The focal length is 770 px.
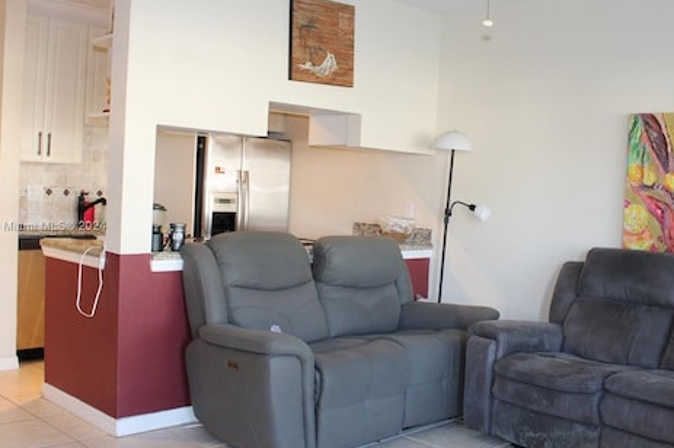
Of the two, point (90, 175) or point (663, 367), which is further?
point (90, 175)

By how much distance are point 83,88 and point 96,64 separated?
0.21 metres

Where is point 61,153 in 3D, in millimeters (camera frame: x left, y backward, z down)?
(2028, -5850, -522)

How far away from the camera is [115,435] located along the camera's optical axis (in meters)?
3.99

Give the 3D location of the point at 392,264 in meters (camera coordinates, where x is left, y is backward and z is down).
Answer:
(-0.34, -4.76, 0.25)

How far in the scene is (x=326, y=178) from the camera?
6281 millimetres

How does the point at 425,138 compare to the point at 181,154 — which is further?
the point at 181,154

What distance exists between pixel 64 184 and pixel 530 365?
3923 mm

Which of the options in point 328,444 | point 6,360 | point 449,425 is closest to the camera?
point 328,444

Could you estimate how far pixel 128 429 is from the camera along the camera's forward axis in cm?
402

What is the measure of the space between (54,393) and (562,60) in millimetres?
3644

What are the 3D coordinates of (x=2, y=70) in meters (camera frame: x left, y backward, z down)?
(2.16, -5.14, -0.99)

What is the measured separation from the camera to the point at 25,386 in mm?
4881

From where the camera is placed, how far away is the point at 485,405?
13.1 ft

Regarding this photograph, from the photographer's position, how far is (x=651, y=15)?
14.3 feet

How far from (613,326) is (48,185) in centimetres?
423

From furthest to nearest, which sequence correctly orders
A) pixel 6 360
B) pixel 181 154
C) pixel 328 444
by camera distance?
pixel 181 154 > pixel 6 360 > pixel 328 444

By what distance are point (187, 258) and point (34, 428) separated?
1.19 m

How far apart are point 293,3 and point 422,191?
1.72m

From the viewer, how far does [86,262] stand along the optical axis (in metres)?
4.21

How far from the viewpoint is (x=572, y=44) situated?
15.5 feet

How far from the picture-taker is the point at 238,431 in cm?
369
